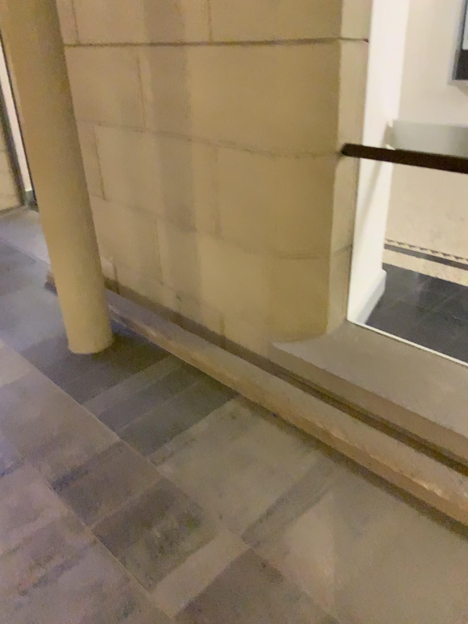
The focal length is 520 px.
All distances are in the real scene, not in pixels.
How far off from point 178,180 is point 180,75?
46 cm

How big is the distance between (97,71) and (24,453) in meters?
1.86

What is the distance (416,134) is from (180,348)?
1478 millimetres

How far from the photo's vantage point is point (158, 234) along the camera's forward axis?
8.94 feet

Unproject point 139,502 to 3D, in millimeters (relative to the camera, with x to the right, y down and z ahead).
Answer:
(-309, 648, 1706)

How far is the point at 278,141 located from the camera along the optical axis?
6.44 feet

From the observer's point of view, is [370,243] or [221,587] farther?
[370,243]

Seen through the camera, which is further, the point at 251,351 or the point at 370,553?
the point at 251,351

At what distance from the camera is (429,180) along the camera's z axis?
4301 millimetres

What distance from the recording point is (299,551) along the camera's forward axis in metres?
1.52

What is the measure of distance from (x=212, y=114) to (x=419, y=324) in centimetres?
146

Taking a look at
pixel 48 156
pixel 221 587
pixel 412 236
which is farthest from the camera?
pixel 412 236

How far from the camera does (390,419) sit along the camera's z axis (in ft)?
6.45

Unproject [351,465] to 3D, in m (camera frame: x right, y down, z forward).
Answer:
(0.41, 0.56, 1.81)

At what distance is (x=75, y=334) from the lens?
8.18 feet

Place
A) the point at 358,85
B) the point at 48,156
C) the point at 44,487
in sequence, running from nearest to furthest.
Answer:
the point at 44,487, the point at 358,85, the point at 48,156

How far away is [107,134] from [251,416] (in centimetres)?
169

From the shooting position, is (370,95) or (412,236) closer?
(370,95)

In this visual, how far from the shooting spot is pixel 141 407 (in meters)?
2.14

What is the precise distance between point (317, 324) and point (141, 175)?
1175 millimetres

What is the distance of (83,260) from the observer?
2.34 metres

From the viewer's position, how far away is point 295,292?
2.24 meters

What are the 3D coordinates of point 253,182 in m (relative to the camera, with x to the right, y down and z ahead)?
(0.08, -0.50, 2.11)
